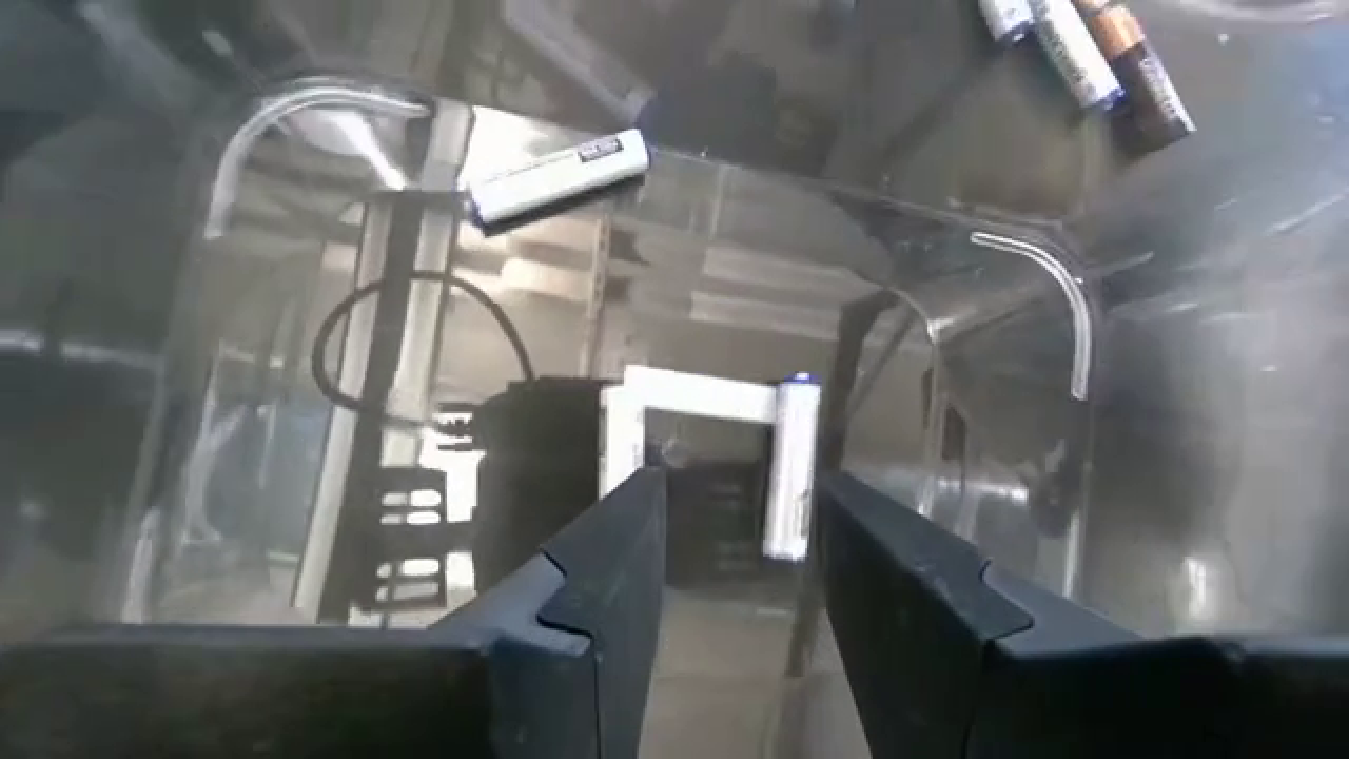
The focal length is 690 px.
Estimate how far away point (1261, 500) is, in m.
0.219
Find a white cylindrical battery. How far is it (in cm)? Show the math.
Pixel: (797, 391)
Opposite edges: (783, 559), (801, 375)
Apparent span = √((801 − 783)² + (559 − 375)²) = 185 px
True span ≈ 5.0 cm
Distance = focal length × true span ÷ apparent span = 690 × 5.0 ÷ 185 = 18.6 cm
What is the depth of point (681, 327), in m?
0.184
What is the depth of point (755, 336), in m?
0.188
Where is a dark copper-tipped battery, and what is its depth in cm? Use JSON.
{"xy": [1160, 114], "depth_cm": 22.3}
